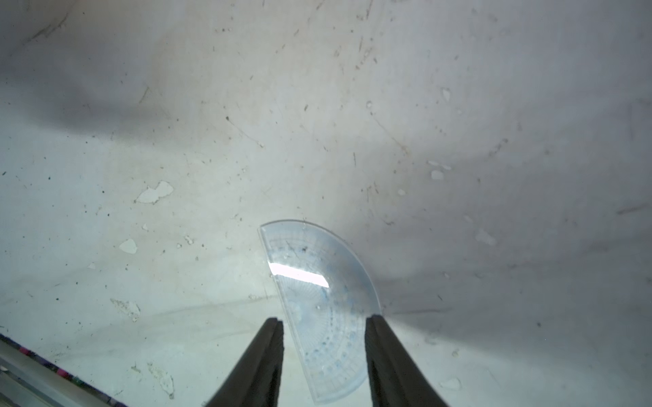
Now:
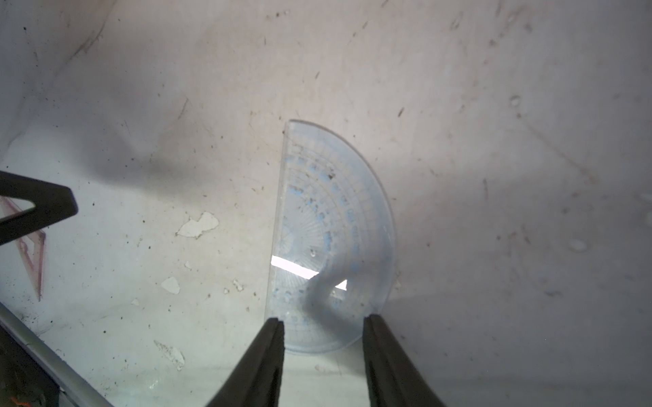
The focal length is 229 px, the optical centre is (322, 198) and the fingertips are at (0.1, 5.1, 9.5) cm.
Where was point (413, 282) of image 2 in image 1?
[314, 224]
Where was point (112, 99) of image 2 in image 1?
[75, 81]
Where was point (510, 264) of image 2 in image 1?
[368, 207]
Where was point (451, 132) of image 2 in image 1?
[335, 122]
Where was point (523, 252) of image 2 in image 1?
[374, 198]
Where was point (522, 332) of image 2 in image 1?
[375, 249]
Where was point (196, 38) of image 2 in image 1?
[156, 38]
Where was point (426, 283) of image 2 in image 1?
[322, 224]
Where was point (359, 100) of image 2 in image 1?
[280, 98]
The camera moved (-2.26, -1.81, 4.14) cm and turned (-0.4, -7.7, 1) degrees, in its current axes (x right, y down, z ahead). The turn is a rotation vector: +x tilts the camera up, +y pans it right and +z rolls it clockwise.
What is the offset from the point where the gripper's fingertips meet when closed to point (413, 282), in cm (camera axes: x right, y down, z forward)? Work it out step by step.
Match in image 1: (314, 224)
Lens distortion: small
With the camera's turn undone = (314, 224) rotated by (0.4, 7.7, -1) degrees = (345, 222)
Parallax in x = 345 − 413 = -68 px
Pixels from centre = 345 − 322 = 23 px
Depth = (focal length × move right − pixels from centre × move ahead) ÷ parallax = (229 × (-2.26) − 23 × 4.14) ÷ (-68) = (-517.54 − 95.22) ÷ (-68) = -612.76 ÷ (-68) = 9.0 cm
Right of the camera ≈ 3.6 cm
Down from the camera ≈ 3.1 cm
From the fingertips = (right, down, depth) − fingertips = (3.6, 3.1, 9.0) − (0.1, 5.1, 9.5) = (3.5, -2.0, -0.5) cm
Is that point where the fingertips would close? no
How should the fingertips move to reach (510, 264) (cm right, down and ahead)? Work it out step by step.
Match in image 1: (368, 207)
Lens distortion: small
With the camera's turn undone = (368, 207) rotated by (0.4, 7.7, -1) degrees = (401, 205)
Parallax in x = 401 − 510 = -109 px
Pixels from centre = 401 − 322 = 79 px
Depth = (focal length × move right − pixels from centre × move ahead) ÷ parallax = (229 × (-2.26) − 79 × 4.14) ÷ (-109) = (-517.54 − 327.06) ÷ (-109) = -844.6 ÷ (-109) = 7.7 cm
Right of the camera = (x − centre x) × depth ÷ focal length = (510 − 322) × 7.7 ÷ 229 = 6.3 cm
Down from the camera = (y − centre y) × depth ÷ focal length = (264 − 198) × 7.7 ÷ 229 = 2.2 cm
From the fingertips = (right, down, depth) − fingertips = (6.3, 2.2, 7.7) − (0.1, 5.1, 9.5) = (6.2, -2.9, -1.8) cm
Is that point where the fingertips would close? no
